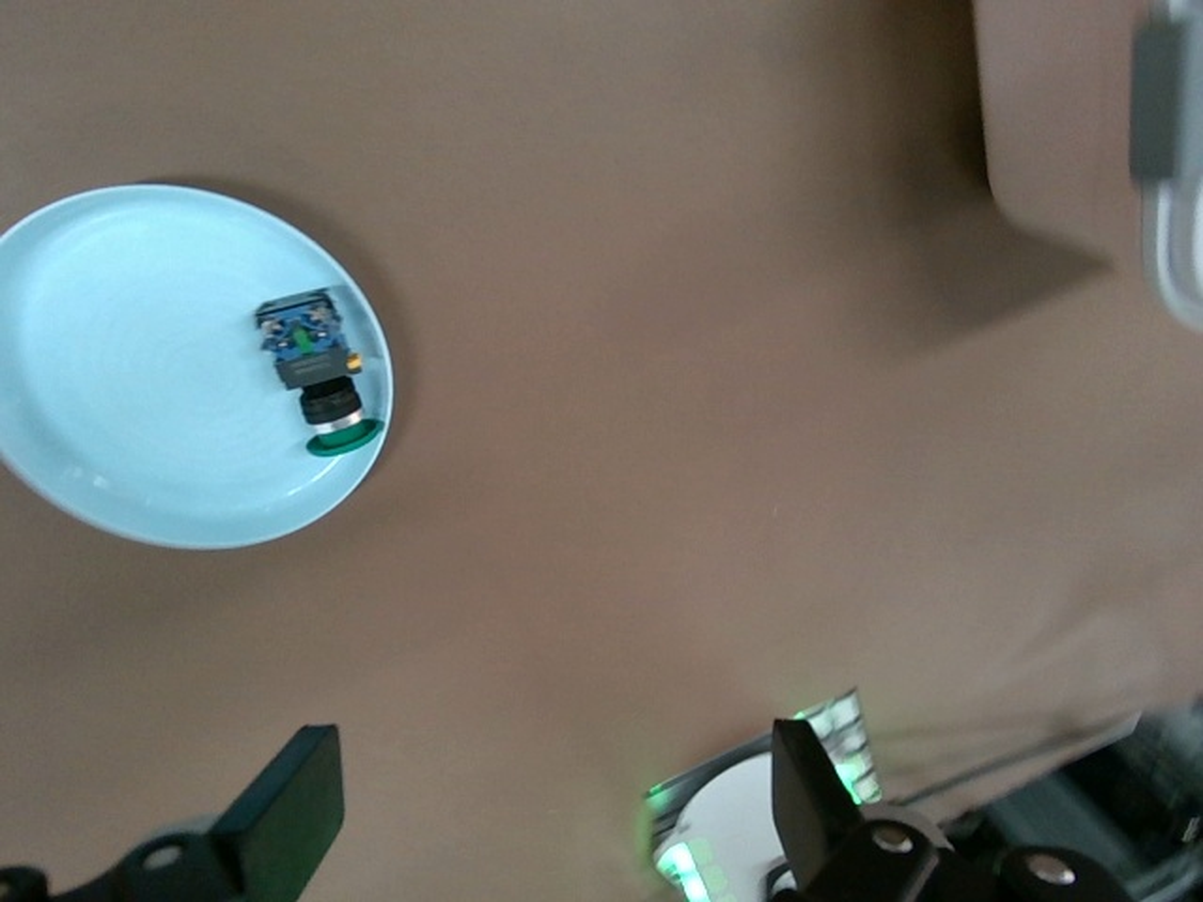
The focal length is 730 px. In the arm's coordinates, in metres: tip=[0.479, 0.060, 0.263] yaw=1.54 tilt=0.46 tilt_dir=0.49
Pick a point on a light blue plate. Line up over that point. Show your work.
Light blue plate: at (147, 414)
Where the gripper would land: (464, 349)
Gap right in the image ≈ -0.163 m
Gap up in the image ≈ -0.015 m
Image right, in the arm's axes = (cos(yaw), sin(yaw)) = (cos(1.54), sin(1.54)) = (0.031, 1.000)
Image up, in the arm's axes = (-sin(yaw), cos(yaw)) = (-1.000, 0.031)
Move = gap right × image right + gap up × image up = -0.163 × (0.031, 1.000) + (-0.015) × (-1.000, 0.031) = (0.010, -0.163) m
Target = tip + move = (0.479, 0.060) + (0.010, -0.163) = (0.489, -0.103) m
Distance to move = √(0.010² + (-0.163)²) = 0.163 m
Lined up before the move (within 0.02 m)? 0.163 ≥ 0.02, so no
